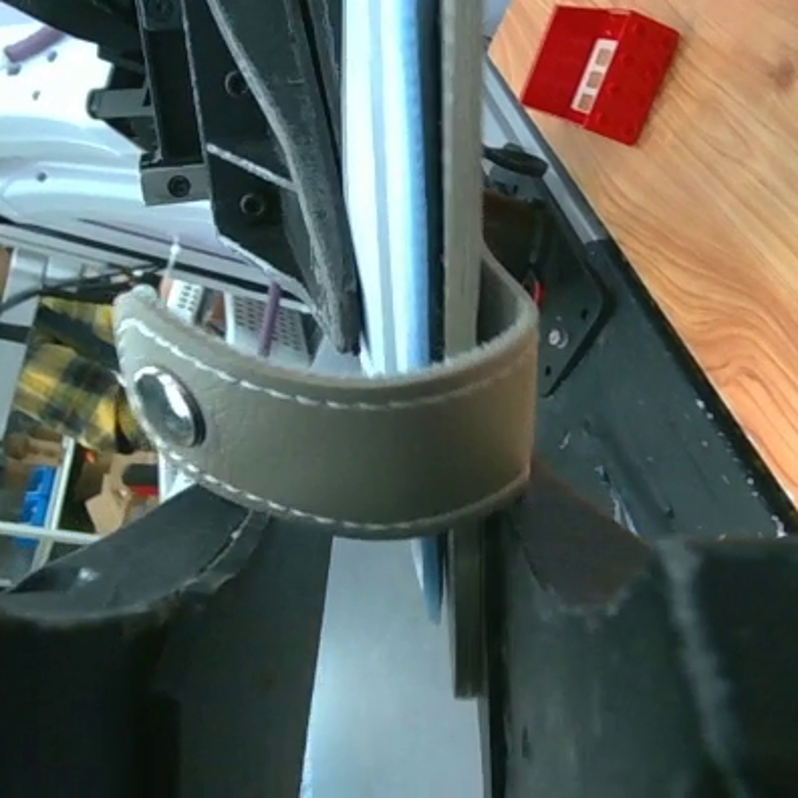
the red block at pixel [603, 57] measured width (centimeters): 6
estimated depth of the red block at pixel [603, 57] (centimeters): 48
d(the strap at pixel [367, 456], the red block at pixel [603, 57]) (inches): 17
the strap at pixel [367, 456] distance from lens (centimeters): 9
